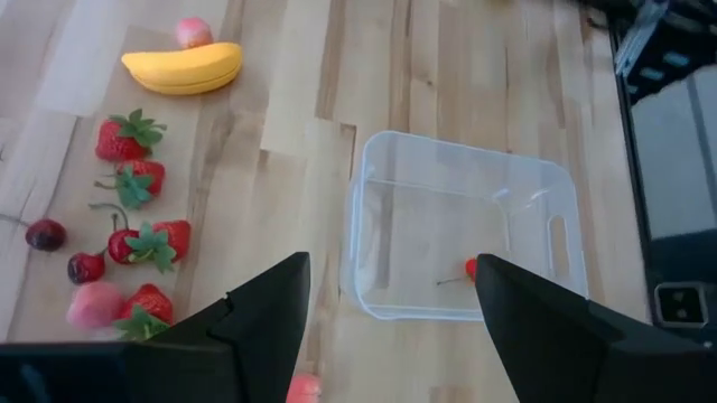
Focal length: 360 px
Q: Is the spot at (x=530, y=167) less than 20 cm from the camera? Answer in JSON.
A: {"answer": false}
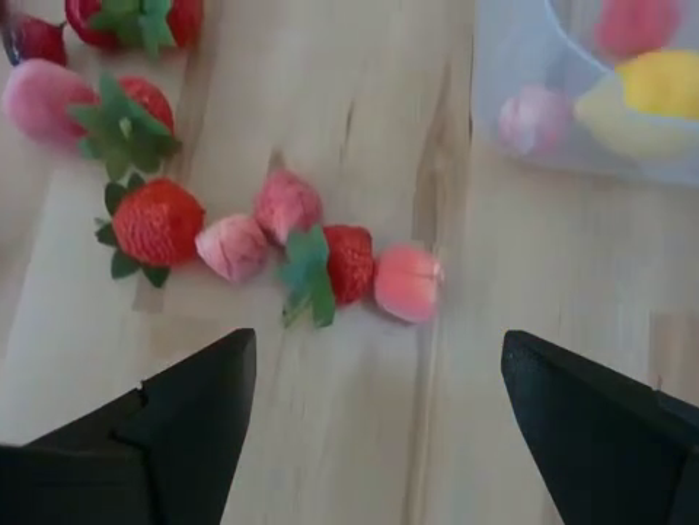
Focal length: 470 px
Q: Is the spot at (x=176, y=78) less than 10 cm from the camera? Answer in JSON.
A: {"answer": false}
